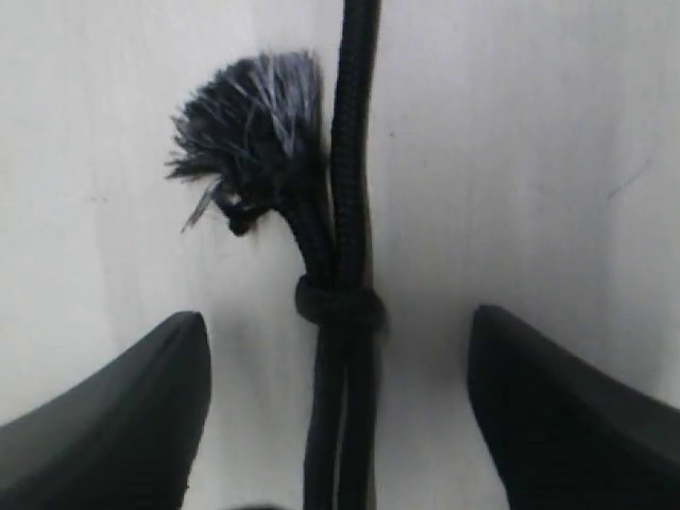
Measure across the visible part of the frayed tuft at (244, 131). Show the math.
Actual size ≈ 3.9 cm
Opposite edges: (242, 59), (248, 227)
Apparent size = √((248 - 242)² + (227 - 59)²) = 168 px
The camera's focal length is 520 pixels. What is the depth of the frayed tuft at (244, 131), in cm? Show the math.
Depth = focal length · actual size / apparent size = 520 · 3.9 / 168 = 12.1 cm
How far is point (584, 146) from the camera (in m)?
0.113
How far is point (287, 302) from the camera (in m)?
0.135
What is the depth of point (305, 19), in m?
0.120
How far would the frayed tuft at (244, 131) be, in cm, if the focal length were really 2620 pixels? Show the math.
Depth = focal length · actual size / apparent size = 2620 · 3.9 / 168 = 60.8 cm
